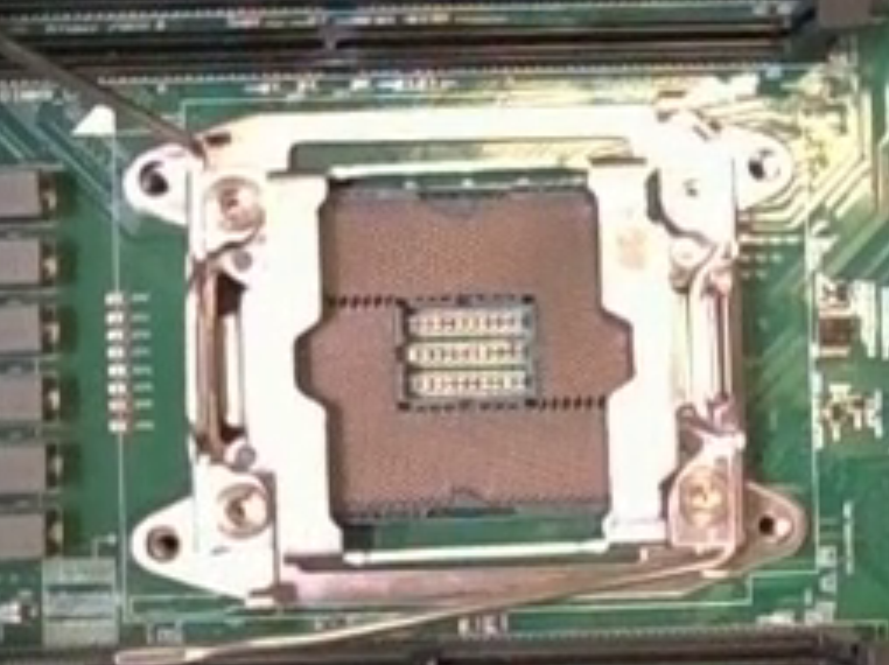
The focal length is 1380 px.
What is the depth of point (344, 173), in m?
0.213
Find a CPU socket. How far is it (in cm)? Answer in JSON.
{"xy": [463, 316], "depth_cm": 21.4}
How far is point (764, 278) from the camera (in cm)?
21.6
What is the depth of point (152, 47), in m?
0.213
